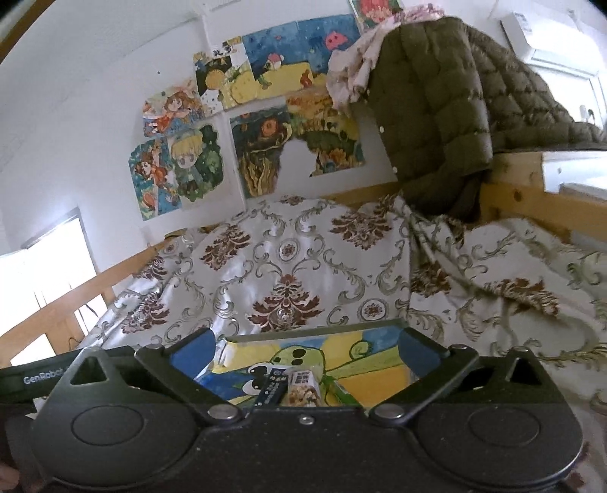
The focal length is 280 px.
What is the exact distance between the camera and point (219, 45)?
38.07 inches

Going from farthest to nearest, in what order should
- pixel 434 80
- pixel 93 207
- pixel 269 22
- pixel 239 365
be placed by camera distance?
pixel 93 207
pixel 269 22
pixel 434 80
pixel 239 365

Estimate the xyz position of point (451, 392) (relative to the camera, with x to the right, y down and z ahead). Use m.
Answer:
(0.037, 0.034, 0.060)

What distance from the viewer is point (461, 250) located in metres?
0.515

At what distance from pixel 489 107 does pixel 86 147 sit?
1.806 m

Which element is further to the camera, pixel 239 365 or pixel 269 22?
pixel 269 22

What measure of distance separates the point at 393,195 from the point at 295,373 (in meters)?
0.760

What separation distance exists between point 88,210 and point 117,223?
0.249m

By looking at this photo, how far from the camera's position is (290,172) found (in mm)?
1135

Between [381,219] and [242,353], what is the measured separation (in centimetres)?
51.3

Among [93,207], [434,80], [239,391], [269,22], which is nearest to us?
[239,391]

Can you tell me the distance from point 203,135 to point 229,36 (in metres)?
0.505

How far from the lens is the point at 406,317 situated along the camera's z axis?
1.494 ft

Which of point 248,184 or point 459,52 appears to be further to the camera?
point 248,184

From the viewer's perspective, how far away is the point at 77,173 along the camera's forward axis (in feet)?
3.833

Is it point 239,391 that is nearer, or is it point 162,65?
point 239,391

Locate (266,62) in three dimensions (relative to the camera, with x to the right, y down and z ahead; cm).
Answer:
(-17.1, -85.2, 99.1)

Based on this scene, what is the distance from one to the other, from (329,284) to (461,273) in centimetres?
29.2

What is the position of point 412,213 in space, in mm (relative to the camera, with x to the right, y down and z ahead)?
(302, -138, 767)

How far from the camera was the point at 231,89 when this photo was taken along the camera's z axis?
103.0 centimetres

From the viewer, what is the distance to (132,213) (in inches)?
48.09

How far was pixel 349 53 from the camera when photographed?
2.602ft

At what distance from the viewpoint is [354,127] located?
3.489 ft
